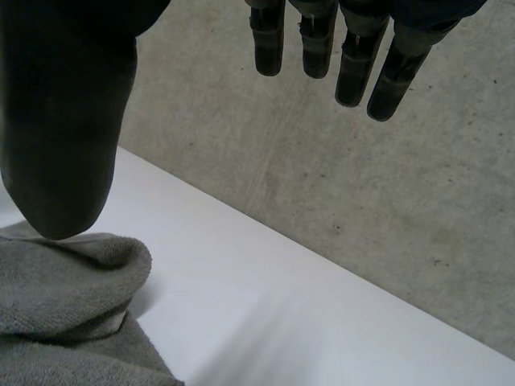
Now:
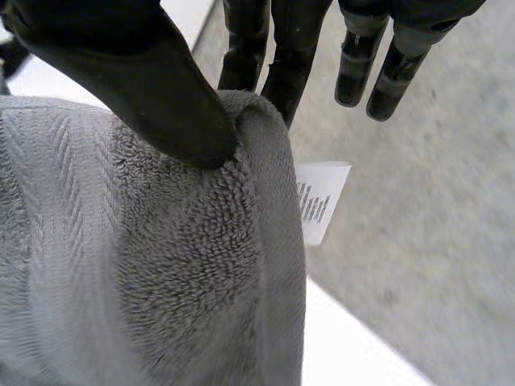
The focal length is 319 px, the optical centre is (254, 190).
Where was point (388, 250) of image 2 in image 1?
[330, 191]
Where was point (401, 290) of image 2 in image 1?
[345, 221]
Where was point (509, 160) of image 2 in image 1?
[414, 100]
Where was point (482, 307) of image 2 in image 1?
[405, 221]
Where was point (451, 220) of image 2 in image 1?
[376, 157]
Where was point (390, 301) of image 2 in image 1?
[338, 232]
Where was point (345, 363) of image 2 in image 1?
[310, 288]
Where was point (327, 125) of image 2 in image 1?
[261, 88]
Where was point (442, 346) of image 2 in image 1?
[381, 257]
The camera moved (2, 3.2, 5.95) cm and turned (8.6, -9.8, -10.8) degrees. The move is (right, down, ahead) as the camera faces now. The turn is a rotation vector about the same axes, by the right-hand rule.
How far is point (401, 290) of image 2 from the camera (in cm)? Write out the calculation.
Same point in image 1: (345, 221)
Lens distortion: small
With the camera's turn undone = (345, 221) rotated by (-8.6, 9.8, 10.8) degrees = (398, 298)
Shift in y = 298 - 290 = 8 px, too small to triangulate
Depth by eye ≈ 56.8 cm
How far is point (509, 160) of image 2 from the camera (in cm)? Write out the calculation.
Same point in image 1: (414, 100)
Lens distortion: small
With the camera's turn undone = (414, 100) rotated by (-8.6, 9.8, 10.8) degrees = (495, 182)
Shift in y = 182 - 160 = 22 px
Pixels from centre = 182 - 190 = -8 px
Depth = (focal length × move down - pixels from centre × move ahead) / shift = (319 × 3.2 - (-8) × 5.95) / 22 = (1020.8 - (-47.6)) / 22 = 1068.4 / 22 = 48.6 cm
